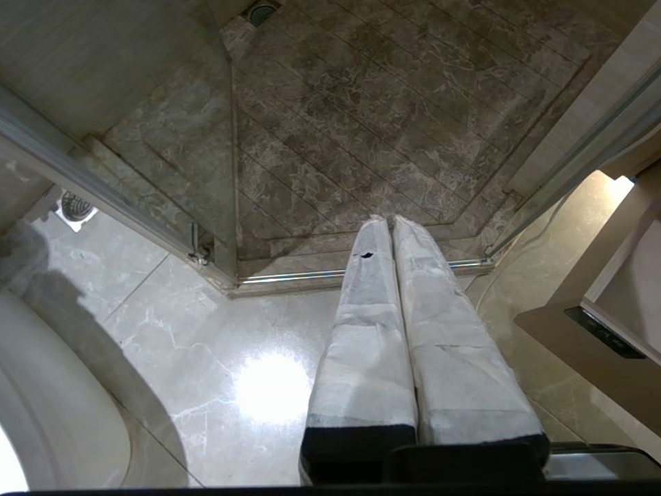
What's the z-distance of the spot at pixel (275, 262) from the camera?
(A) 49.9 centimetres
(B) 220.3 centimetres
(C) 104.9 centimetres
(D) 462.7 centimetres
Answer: (C) 104.9 centimetres
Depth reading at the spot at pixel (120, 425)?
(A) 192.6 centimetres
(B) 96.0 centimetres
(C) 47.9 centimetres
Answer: (B) 96.0 centimetres
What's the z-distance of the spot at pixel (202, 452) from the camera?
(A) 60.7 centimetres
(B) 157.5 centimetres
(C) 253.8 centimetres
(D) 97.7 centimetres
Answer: (D) 97.7 centimetres
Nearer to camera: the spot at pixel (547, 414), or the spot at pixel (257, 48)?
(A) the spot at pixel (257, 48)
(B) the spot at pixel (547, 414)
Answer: (B) the spot at pixel (547, 414)
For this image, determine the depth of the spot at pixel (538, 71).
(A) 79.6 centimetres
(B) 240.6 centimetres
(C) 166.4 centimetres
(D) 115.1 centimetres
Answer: (D) 115.1 centimetres
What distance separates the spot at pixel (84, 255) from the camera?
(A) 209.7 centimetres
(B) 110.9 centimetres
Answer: (B) 110.9 centimetres
